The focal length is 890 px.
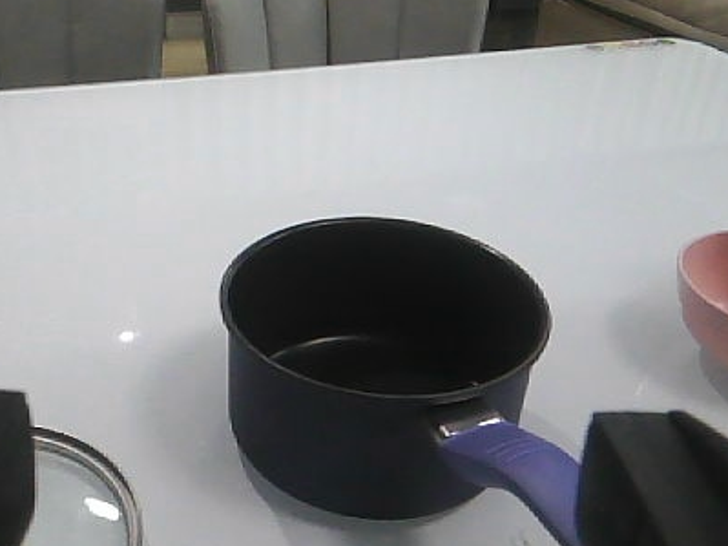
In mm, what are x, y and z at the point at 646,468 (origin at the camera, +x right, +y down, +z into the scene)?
(29, 20, 95)

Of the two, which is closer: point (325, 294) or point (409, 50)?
point (325, 294)

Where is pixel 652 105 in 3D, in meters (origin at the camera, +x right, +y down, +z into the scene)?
(0.306, -0.179, 0.972)

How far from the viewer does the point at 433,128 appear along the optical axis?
877 mm

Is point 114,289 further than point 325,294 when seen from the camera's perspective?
Yes

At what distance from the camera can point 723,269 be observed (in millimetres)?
613

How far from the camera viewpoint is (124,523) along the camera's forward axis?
429mm

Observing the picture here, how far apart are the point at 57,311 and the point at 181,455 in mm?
161

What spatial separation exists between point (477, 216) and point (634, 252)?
12.2 centimetres

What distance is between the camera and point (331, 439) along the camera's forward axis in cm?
40.9

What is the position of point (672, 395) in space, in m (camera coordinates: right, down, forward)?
(0.182, 0.072, 0.545)

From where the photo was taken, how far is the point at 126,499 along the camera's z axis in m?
0.43

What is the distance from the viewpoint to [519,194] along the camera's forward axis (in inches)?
30.14

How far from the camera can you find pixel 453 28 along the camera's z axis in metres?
1.42

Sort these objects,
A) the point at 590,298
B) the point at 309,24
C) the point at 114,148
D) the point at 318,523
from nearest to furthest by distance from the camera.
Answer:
1. the point at 318,523
2. the point at 590,298
3. the point at 114,148
4. the point at 309,24

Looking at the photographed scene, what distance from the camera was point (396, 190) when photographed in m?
0.76

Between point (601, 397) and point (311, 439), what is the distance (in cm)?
20.3

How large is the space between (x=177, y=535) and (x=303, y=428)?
0.270ft

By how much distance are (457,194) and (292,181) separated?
0.457 feet

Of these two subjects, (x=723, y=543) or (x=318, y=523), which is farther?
(x=318, y=523)

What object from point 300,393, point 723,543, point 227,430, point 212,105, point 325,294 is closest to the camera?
point 723,543

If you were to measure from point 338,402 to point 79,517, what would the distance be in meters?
0.15

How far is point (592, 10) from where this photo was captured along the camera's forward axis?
1.75 meters
